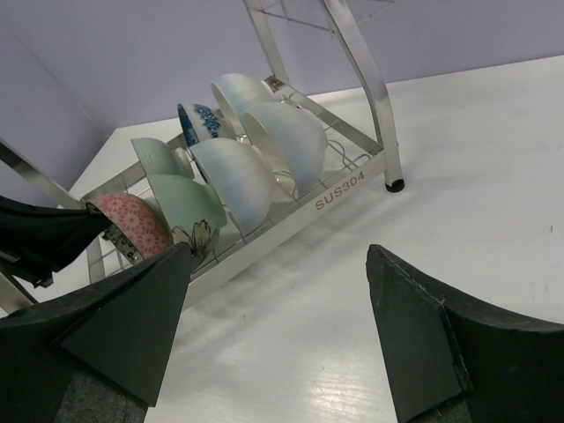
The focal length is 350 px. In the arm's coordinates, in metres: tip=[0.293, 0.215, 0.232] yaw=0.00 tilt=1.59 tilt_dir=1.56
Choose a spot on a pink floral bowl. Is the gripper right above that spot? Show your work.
Pink floral bowl: pixel (139, 235)
Going straight down, the gripper lands at: (374, 385)
Error right in the picture ≈ -0.196 m
Error up in the picture ≈ 0.127 m
Picture right, in the arm's axes = (cos(yaw), sin(yaw)) = (cos(0.00), sin(0.00)) = (1.000, 0.000)
Picture up, in the arm's axes = (-sin(yaw), cos(yaw)) = (0.000, 1.000)
Move = error right × picture right + error up × picture up = -0.196 × (1.000, 0.000) + 0.127 × (0.000, 1.000) = (-0.196, 0.127) m
Target = tip + move = (0.293, 0.215) + (-0.196, 0.127) = (0.097, 0.342) m
Length of the move = √((-0.196)² + 0.127²) = 0.234 m
Lined up (within 0.02 m)? 0.234 ≥ 0.02, so no
